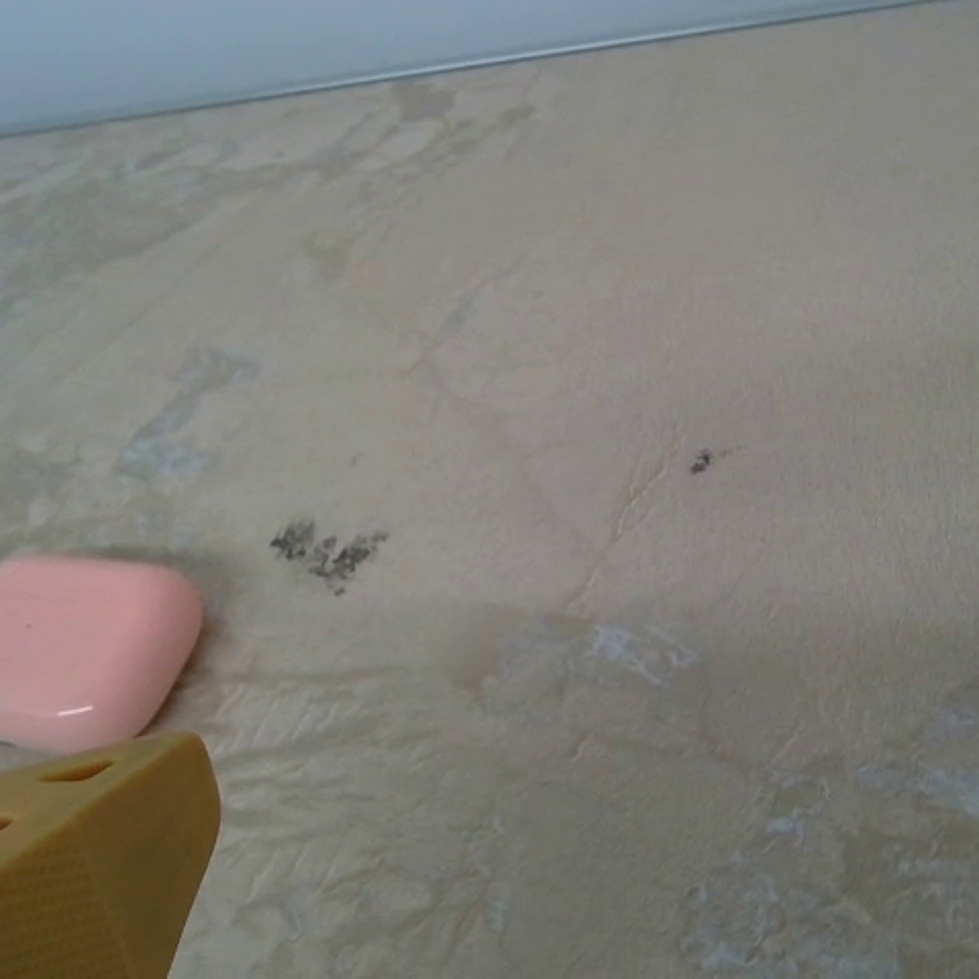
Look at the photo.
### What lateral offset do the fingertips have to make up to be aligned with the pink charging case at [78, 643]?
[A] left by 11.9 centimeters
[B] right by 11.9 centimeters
[A]

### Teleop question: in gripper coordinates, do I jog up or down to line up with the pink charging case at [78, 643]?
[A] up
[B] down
[B]

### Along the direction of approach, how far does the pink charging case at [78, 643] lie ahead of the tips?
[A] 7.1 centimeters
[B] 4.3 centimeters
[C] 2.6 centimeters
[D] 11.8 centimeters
[A]

